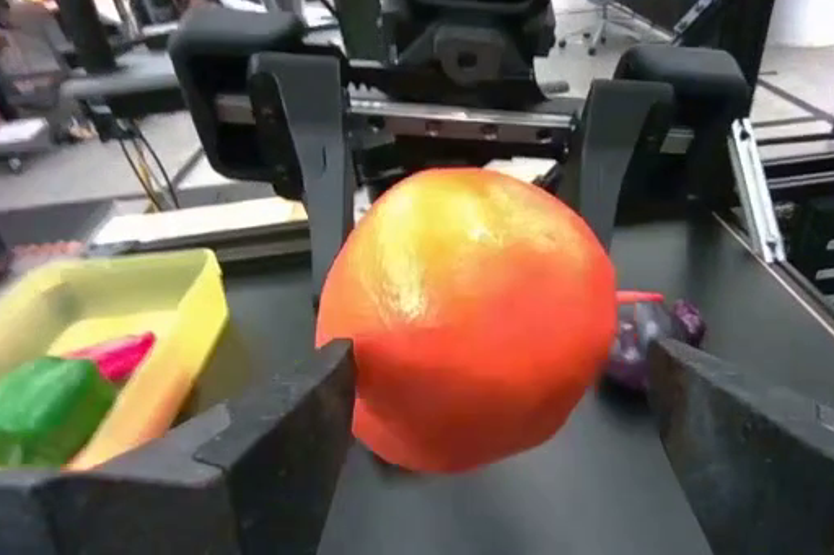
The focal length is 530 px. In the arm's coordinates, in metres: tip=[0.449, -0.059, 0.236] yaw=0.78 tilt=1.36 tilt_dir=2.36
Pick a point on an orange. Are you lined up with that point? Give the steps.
Orange: pixel (468, 314)
Where the gripper would land if lowered vertically: (504, 358)
Gap right in the picture ≈ -0.007 m
Gap up in the picture ≈ 0.000 m
Picture right, in the arm's axes = (cos(yaw), sin(yaw)) = (cos(0.78), sin(0.78)) = (0.711, 0.703)
Picture up, in the arm's axes = (-sin(yaw), cos(yaw)) = (-0.703, 0.711)
Move = gap right × picture right + gap up × picture up = -0.007 × (0.711, 0.703) + 0.000 × (-0.703, 0.711) = (-0.005, -0.005) m
Target = tip + move = (0.449, -0.059) + (-0.005, -0.005) = (0.444, -0.064) m
Length of the move = √((-0.005)² + (-0.005)²) = 0.007 m
Lined up (within 0.02 m)? 0.007 < 0.02, so yes
